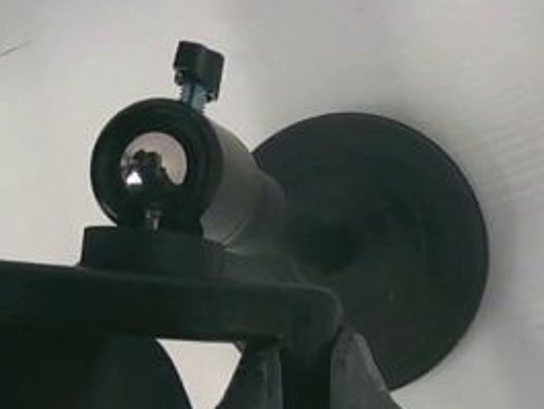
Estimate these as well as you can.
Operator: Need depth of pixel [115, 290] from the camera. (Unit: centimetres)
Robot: It's about 14 centimetres away.
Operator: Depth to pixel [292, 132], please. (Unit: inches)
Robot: Estimated at 13 inches.
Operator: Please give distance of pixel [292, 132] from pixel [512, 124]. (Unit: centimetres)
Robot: The distance is about 9 centimetres.
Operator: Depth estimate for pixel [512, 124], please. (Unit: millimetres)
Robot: 309 millimetres or so.
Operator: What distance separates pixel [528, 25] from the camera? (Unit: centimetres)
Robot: Roughly 31 centimetres from the viewpoint.
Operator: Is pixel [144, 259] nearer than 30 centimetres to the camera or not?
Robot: Yes.
